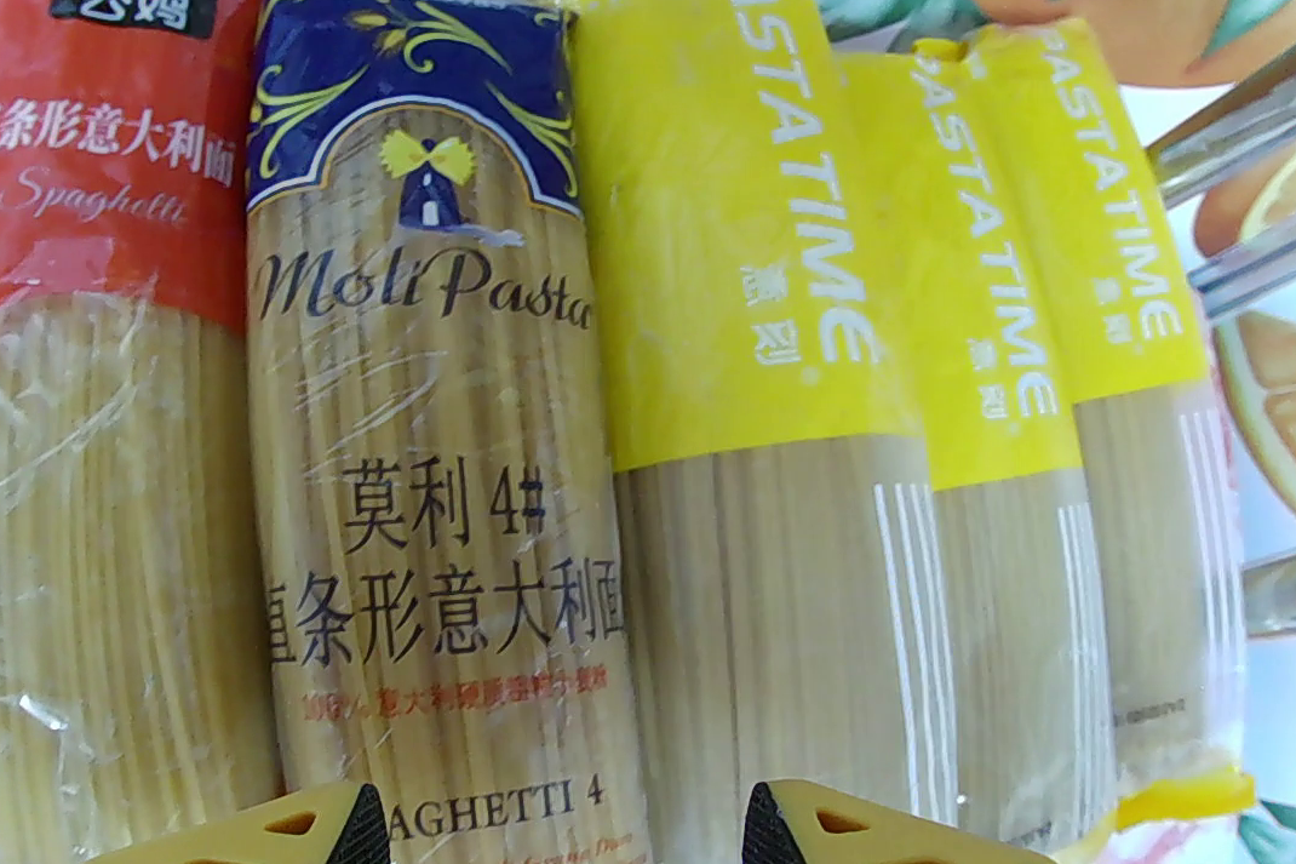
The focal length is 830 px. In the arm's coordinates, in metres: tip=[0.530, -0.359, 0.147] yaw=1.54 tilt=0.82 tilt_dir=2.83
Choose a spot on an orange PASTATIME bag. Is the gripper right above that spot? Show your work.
Orange PASTATIME bag: at (70, 519)
Going straight down, the gripper lands at: (459, 765)
Error right in the image: about -0.065 m
Error up in the image: about 0.035 m
Image right, in the arm's axes = (cos(yaw), sin(yaw)) = (cos(1.54), sin(1.54)) = (0.031, 1.000)
Image up, in the arm's axes = (-sin(yaw), cos(yaw)) = (-1.000, 0.031)
Move = error right * image right + error up * image up = -0.065 * (0.031, 1.000) + 0.035 * (-1.000, 0.031) = (-0.037, -0.064) m
Goal = tip + move = (0.530, -0.359) + (-0.037, -0.064) = (0.493, -0.423) m
Length of the move = sqrt((-0.037)^2 + (-0.064)^2) = 0.074 m
Lined up (within 0.02 m)? 0.074 >= 0.02, so no
